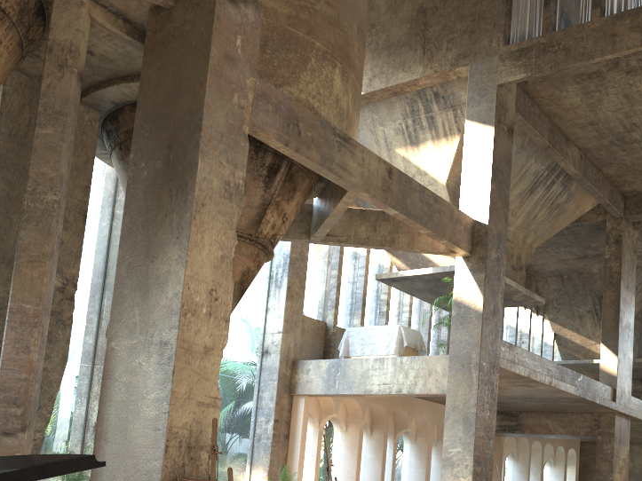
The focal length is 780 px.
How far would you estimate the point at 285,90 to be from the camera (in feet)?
34.7

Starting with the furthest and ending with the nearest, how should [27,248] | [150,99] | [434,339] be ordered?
[434,339], [150,99], [27,248]

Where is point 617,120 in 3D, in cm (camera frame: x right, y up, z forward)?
(604, 243, 1623)

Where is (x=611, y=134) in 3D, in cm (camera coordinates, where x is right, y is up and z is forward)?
(615, 223, 1684)

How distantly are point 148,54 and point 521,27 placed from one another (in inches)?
325

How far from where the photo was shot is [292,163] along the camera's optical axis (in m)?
11.3

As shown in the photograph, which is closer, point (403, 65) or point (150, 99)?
point (150, 99)

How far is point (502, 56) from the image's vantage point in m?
14.5

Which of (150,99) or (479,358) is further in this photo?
(479,358)

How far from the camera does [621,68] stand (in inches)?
570

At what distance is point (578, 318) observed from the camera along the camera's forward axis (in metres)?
25.4

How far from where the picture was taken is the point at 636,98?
15.3 metres

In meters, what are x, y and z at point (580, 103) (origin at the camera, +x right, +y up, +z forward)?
(5.10, 2.67, 15.78)

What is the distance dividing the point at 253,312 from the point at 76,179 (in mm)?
50510

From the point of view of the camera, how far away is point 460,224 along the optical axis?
13360 millimetres

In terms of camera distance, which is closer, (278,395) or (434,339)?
(278,395)

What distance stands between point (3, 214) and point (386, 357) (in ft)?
26.0

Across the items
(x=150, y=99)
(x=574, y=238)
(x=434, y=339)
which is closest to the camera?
(x=150, y=99)

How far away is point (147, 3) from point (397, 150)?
8.53 m

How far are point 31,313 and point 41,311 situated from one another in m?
0.09

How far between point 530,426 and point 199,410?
14.2 m

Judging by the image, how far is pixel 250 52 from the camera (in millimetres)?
8546

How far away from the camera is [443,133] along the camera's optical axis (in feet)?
52.5
